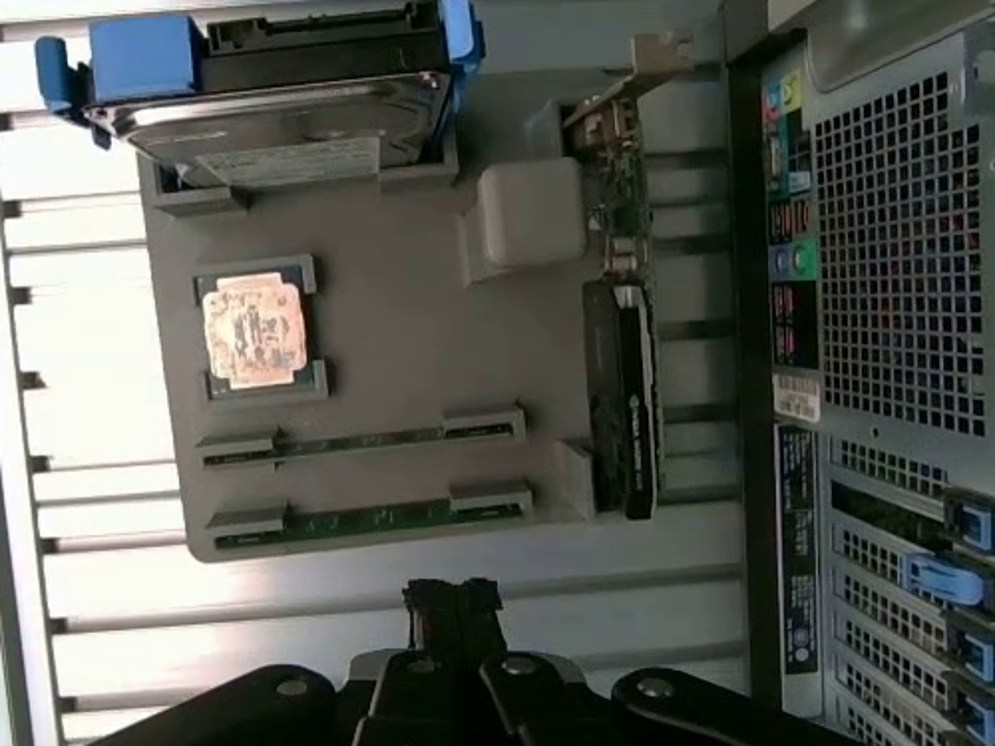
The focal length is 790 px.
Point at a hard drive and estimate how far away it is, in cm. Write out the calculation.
Position in the image: (249, 104)
Endpoints: (56, 114), (467, 81)
Span in the image = sqrt((467 - 56)^2 + (114 - 81)^2) = 412 px
Real span: about 11.3 cm
Depth = focal length * real span / span in the image = 790 * 11.3 / 412 = 21.7 cm
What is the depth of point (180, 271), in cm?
35.4
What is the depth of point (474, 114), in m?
0.35
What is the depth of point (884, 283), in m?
0.27
